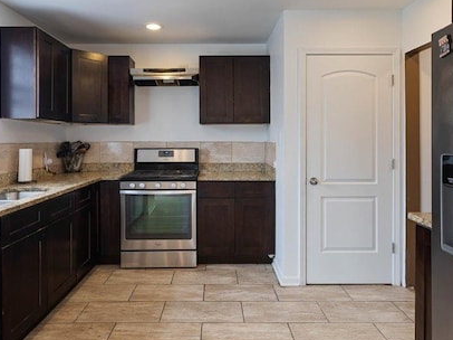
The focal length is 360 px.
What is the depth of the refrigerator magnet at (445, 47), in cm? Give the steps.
Endpoints: (444, 34), (445, 57)
True size: about 9.0 cm
Size in the image = sqrt((445 - 444)^2 + (57 - 34)^2) = 23 px
Depth = focal length * true size / size in the image = 360 * 9.0 / 23 = 140.9 cm
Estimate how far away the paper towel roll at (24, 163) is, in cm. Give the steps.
Endpoints: (25, 148), (24, 183)
True size: about 31.5 cm
Size in the image = sqrt((25 - 24)^2 + (183 - 148)^2) = 35 px
Depth = focal length * true size / size in the image = 360 * 31.5 / 35 = 324.0 cm
